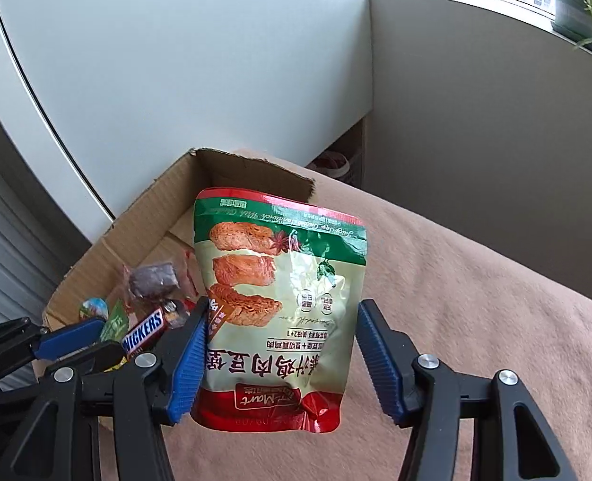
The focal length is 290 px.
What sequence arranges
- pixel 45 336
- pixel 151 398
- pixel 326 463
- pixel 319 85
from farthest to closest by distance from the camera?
1. pixel 319 85
2. pixel 326 463
3. pixel 45 336
4. pixel 151 398

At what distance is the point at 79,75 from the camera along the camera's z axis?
0.622 ft

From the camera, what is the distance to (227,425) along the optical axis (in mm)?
96

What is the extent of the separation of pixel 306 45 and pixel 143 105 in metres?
0.29

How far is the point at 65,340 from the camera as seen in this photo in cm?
14.5

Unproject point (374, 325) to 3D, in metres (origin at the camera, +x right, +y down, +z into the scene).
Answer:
(0.029, 0.031, 0.100)

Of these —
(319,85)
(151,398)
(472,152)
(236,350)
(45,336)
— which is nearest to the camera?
(151,398)

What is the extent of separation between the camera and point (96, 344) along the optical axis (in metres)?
0.14

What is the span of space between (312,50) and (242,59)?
0.15 m

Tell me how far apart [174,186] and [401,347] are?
29.8 centimetres

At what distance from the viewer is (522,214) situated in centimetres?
55.2

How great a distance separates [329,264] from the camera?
0.377ft

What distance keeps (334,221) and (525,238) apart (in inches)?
28.98

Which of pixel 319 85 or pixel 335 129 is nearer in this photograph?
pixel 319 85

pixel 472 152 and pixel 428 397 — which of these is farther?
pixel 472 152

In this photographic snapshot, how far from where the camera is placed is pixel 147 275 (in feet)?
0.82

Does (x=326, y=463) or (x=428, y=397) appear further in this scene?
(x=326, y=463)

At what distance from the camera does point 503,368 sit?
18.0cm

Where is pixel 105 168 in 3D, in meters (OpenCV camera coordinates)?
(-0.210, -0.078, 0.265)

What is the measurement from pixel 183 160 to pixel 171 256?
0.11 meters

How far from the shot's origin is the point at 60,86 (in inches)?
7.06

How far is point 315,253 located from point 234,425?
7.7 centimetres

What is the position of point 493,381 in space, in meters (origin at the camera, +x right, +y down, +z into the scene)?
(0.061, 0.044, 0.066)
